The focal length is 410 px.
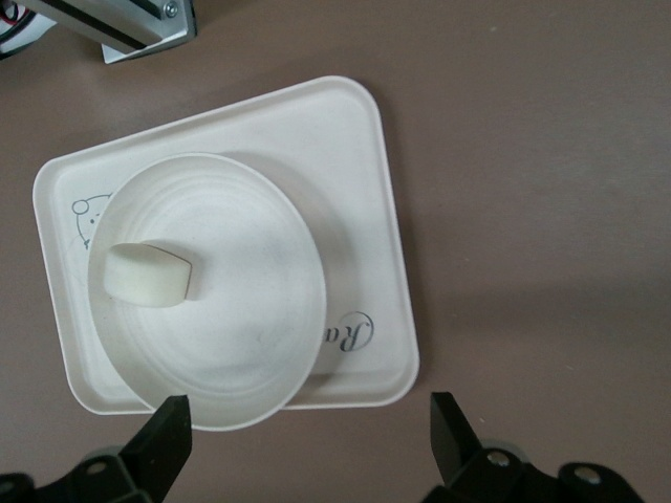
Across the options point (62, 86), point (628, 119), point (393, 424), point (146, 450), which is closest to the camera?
point (146, 450)

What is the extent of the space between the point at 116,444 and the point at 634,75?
0.472 metres

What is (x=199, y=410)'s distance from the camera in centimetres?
31.1

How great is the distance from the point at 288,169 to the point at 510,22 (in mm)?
164

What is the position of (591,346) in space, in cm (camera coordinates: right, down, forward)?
(15.2, 5.6, 24.1)

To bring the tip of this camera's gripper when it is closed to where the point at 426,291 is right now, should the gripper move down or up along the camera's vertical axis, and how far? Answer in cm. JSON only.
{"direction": "up", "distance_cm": 3.4}

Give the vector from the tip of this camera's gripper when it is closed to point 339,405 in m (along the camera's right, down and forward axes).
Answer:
(0.012, 0.045, 0.116)

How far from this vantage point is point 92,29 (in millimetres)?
270

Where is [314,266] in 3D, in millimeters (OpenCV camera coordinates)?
(-17, 9, 285)

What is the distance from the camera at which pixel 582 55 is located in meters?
0.229

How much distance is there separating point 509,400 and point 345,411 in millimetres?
111

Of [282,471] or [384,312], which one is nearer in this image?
[384,312]

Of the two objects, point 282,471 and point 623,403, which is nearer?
point 623,403

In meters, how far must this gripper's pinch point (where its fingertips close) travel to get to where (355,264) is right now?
0.127

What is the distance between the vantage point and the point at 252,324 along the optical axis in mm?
305

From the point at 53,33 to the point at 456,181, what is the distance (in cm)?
35.2

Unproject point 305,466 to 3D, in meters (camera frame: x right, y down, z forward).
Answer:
(-0.025, 0.162, 0.305)

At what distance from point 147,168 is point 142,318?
12.7 cm

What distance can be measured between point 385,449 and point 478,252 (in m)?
0.153

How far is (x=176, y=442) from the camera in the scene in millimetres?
136

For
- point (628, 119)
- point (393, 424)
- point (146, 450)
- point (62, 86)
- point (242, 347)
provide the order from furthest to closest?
point (62, 86)
point (242, 347)
point (393, 424)
point (628, 119)
point (146, 450)

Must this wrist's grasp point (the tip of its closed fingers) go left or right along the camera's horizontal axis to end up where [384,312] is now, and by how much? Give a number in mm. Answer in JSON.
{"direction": "right", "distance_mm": 42}

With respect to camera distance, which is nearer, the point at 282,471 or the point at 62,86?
the point at 282,471

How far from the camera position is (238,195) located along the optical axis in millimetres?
298

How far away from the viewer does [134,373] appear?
33.0 centimetres

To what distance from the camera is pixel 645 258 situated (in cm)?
22.9

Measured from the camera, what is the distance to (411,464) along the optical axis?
28.1cm
